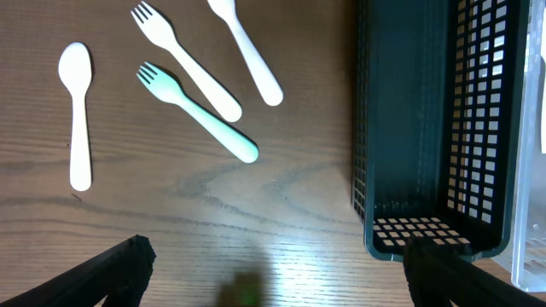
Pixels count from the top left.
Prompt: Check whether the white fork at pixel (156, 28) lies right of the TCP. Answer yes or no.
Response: No

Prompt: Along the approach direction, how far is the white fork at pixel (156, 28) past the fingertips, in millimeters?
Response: 248 mm

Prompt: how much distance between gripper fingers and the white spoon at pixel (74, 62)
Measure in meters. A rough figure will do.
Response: 0.32 m

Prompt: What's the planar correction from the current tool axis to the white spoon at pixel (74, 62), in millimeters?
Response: 214 mm to the left, then 31 mm up

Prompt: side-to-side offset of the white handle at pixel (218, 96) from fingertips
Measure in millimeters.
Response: 61 mm to the left

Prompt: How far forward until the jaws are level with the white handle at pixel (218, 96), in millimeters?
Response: 227 mm

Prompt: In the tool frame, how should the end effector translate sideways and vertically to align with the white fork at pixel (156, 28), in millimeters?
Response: 125 mm to the left, then 63 mm up

